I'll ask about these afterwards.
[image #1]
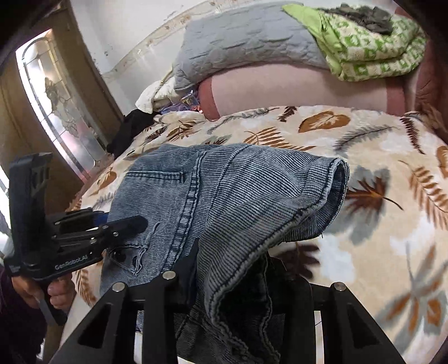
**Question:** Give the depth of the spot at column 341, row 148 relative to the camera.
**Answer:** about 27.6 cm

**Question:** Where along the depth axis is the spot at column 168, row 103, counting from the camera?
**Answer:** about 67.4 cm

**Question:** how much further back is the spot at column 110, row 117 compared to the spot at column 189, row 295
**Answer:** about 92.3 cm

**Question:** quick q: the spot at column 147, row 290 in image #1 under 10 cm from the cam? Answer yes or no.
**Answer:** yes

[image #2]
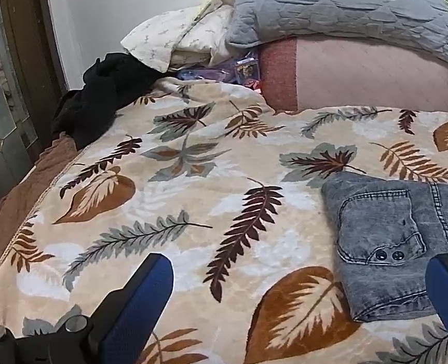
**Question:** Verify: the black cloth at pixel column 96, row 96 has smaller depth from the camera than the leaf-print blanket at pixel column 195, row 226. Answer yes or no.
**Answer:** no

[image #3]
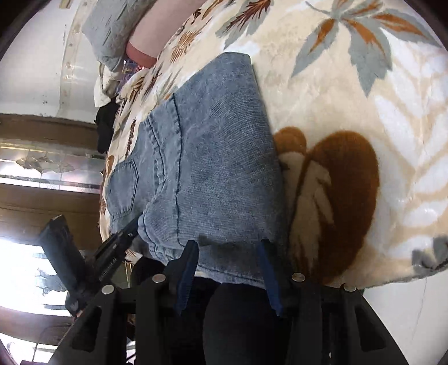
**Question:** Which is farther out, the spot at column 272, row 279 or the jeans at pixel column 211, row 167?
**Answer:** the jeans at pixel column 211, row 167

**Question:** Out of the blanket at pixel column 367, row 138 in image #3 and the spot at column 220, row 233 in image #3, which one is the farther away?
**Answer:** the spot at column 220, row 233 in image #3

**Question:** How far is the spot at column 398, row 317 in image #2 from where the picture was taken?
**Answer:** about 29.1 cm

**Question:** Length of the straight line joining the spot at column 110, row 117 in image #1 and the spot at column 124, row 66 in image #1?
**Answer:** about 41.1 cm

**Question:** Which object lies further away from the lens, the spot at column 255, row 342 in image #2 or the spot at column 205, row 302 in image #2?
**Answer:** the spot at column 205, row 302 in image #2

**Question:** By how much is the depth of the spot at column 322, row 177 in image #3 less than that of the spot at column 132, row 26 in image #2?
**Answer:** 95.9 cm

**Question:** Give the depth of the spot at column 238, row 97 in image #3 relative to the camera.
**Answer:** about 12.1 cm

